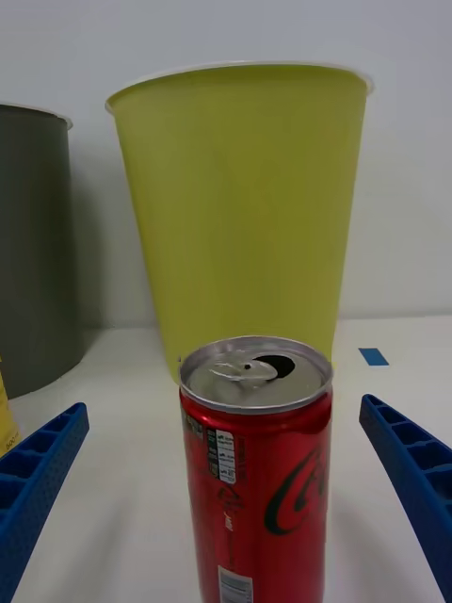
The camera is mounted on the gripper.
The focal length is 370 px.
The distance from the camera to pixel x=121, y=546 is 0.179 metres.
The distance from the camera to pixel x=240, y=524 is 0.115 metres.
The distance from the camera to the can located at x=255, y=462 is 0.106 metres.
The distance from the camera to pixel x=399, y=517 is 0.187 metres.
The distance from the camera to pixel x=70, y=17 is 0.354 metres.
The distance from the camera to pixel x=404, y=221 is 0.413 metres.
